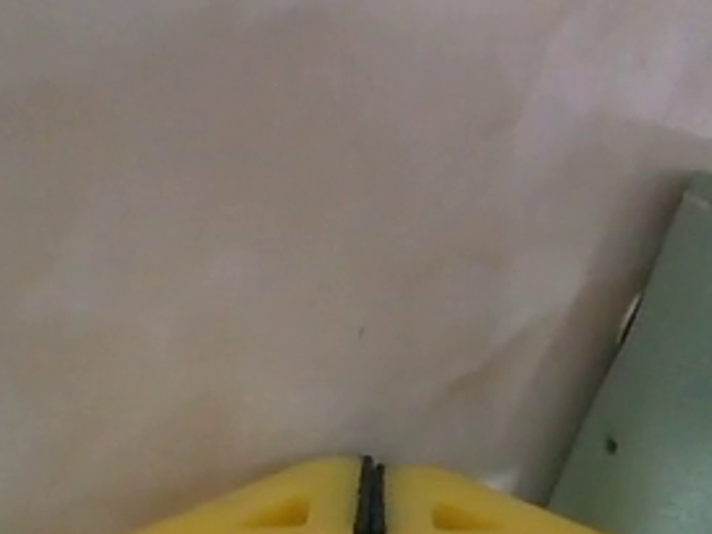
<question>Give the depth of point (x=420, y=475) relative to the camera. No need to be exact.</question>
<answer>9 cm.</answer>
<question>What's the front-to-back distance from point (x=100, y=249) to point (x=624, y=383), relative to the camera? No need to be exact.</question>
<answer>2 cm.</answer>
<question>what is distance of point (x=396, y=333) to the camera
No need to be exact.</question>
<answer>9 cm.</answer>
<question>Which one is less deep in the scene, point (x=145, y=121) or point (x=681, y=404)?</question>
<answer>Point (x=145, y=121).</answer>
